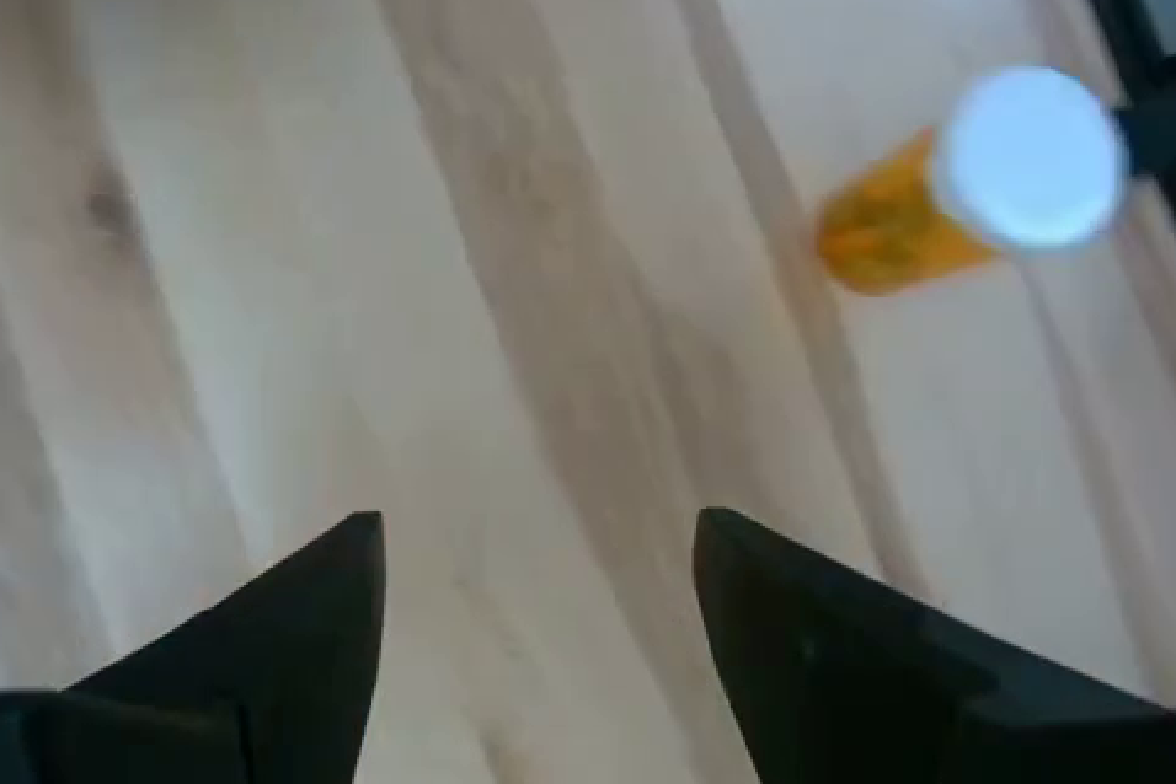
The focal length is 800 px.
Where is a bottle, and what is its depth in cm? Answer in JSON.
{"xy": [1002, 188], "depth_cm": 19.1}
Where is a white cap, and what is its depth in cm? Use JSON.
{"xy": [1029, 146], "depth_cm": 19.3}
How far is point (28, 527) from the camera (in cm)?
21.3
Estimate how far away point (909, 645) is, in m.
0.07
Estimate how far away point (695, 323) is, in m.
0.24
